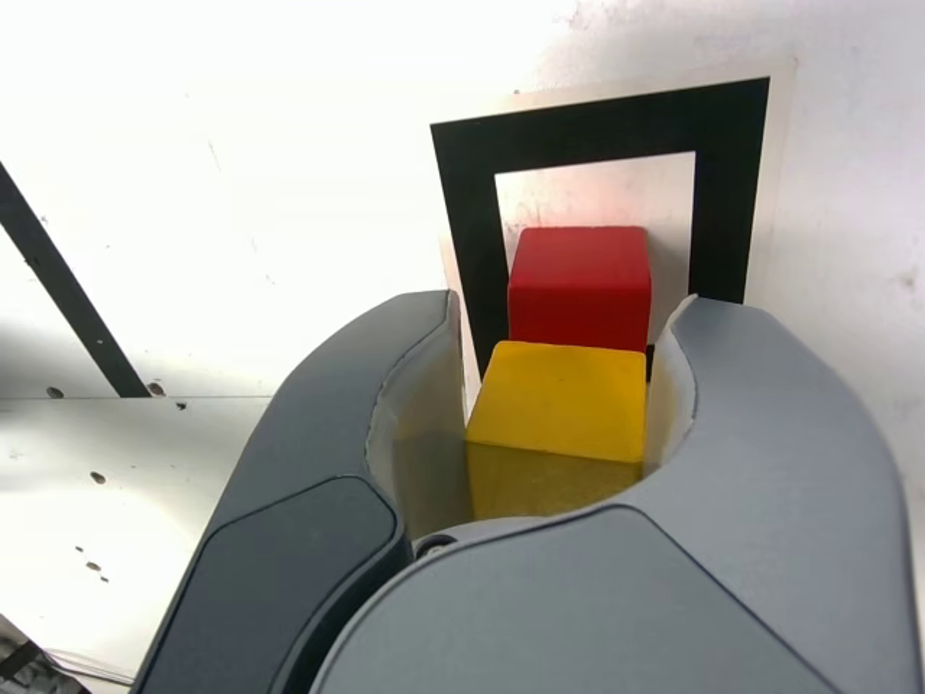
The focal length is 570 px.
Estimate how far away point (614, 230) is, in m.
0.183
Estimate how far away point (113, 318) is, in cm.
25.4
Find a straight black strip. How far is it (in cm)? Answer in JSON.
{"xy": [58, 289], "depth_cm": 25.0}
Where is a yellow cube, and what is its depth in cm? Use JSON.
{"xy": [562, 401], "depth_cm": 12.8}
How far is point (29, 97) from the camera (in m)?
0.198
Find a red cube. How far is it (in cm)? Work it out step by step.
Position in the image: (578, 284)
Edge pixels: (509, 288), (651, 288)
Size in pixels = 651 - 509 = 142 px
Actual size ≈ 3.9 cm
Depth = focal length × actual size / size in pixels = 570 × 3.9 / 142 = 15.7 cm
